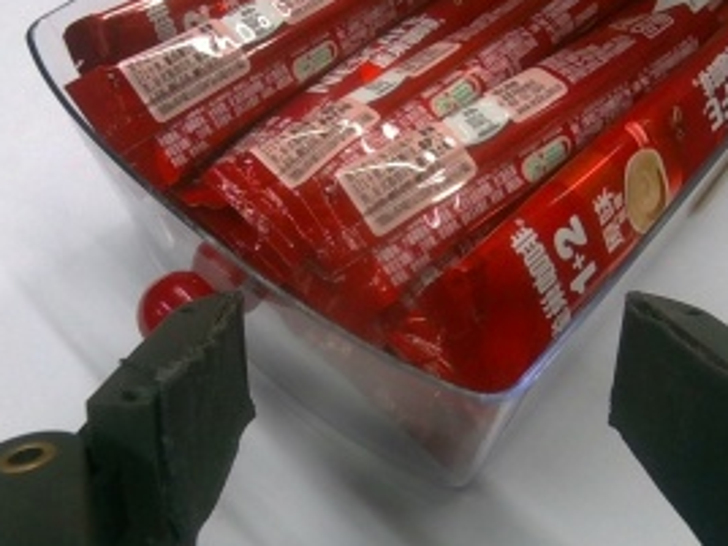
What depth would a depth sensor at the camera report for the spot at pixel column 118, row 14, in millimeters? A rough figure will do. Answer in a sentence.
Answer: Measured from the camera, the spot at pixel column 118, row 14 is 127 mm away.
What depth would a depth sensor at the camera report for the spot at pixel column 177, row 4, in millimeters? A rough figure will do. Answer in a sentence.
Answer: Measured from the camera, the spot at pixel column 177, row 4 is 133 mm away.
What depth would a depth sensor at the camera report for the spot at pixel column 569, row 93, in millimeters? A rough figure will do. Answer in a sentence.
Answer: Measured from the camera, the spot at pixel column 569, row 93 is 124 mm away.
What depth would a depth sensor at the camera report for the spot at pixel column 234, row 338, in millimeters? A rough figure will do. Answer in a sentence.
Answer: Measured from the camera, the spot at pixel column 234, row 338 is 89 mm away.
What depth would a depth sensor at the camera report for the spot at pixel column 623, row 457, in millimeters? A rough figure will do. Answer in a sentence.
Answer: Measured from the camera, the spot at pixel column 623, row 457 is 139 mm away.
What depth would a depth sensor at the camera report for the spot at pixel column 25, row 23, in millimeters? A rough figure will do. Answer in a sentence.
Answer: Measured from the camera, the spot at pixel column 25, row 23 is 233 mm away.
